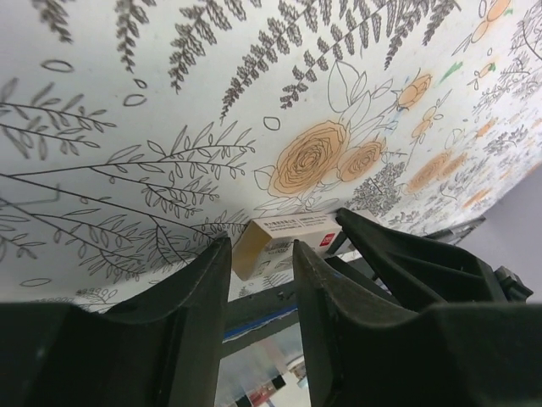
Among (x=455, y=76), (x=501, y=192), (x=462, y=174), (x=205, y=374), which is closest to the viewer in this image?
(x=205, y=374)

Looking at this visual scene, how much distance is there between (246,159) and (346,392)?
0.077 m

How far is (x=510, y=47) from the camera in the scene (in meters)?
0.167

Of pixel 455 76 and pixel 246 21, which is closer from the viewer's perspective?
pixel 246 21

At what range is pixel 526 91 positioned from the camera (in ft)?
0.764

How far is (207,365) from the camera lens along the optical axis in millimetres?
88

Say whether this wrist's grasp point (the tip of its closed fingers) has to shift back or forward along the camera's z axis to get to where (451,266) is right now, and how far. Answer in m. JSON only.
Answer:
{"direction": "forward", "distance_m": 0.033}

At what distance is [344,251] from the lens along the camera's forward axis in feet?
0.719

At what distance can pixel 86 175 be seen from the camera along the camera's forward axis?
85mm

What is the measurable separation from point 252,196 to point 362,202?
0.340 ft

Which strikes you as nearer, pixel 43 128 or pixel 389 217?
pixel 43 128

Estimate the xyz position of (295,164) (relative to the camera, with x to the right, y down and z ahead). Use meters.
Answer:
(0.013, -0.017, 0.135)

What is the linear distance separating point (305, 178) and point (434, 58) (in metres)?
0.072

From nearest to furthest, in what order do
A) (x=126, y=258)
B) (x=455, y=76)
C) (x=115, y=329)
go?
(x=115, y=329), (x=126, y=258), (x=455, y=76)

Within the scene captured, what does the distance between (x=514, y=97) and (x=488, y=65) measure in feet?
0.282

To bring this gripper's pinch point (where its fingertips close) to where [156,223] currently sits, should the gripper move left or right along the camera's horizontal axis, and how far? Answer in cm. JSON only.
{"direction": "left", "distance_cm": 3.6}

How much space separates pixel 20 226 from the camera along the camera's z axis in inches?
3.35

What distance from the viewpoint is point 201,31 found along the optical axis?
74 millimetres

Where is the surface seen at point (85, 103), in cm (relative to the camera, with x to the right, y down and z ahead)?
(-3.9, -2.2, 7.1)

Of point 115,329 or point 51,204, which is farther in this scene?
point 51,204

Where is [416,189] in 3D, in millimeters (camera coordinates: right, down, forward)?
(119, -13, 260)

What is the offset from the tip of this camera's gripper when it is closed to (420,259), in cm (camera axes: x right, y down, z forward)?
(8.4, 1.0, 2.6)

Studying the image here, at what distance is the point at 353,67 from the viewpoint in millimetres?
111

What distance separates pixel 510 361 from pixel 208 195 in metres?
0.100

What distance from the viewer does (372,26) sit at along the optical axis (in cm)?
10.2

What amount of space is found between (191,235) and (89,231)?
41 millimetres

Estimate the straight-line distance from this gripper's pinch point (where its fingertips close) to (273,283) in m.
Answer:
0.094
